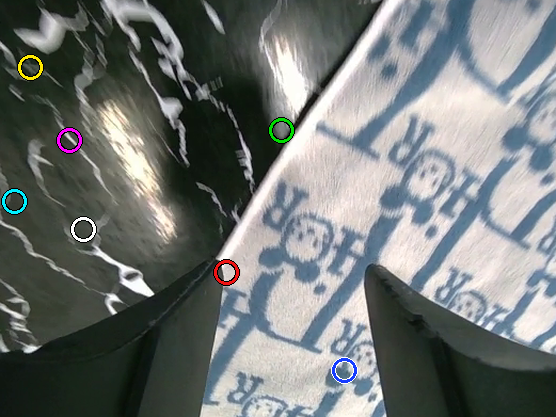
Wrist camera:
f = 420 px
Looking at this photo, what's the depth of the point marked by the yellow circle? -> 6.4 inches
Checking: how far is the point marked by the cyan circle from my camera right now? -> 7.1 inches
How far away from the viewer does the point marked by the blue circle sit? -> 9.7 inches
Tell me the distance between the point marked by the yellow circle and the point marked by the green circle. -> 3.9 inches
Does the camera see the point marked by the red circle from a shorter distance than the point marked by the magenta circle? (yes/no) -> no
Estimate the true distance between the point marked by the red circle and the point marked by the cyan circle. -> 3.8 inches
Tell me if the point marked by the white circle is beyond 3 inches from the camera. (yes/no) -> yes
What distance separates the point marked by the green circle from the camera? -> 7.3 inches
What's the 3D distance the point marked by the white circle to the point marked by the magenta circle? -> 1.6 inches
